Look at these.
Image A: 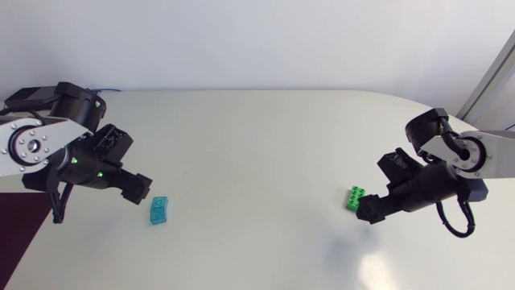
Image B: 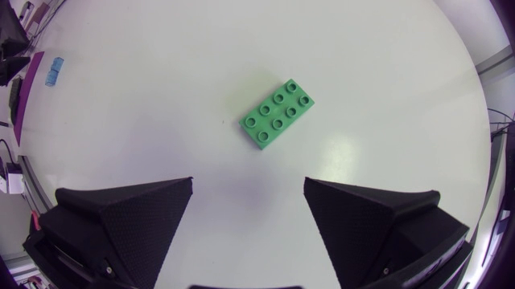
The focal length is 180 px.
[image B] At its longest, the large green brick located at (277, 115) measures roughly six centimetres.
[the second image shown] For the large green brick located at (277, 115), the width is three centimetres.
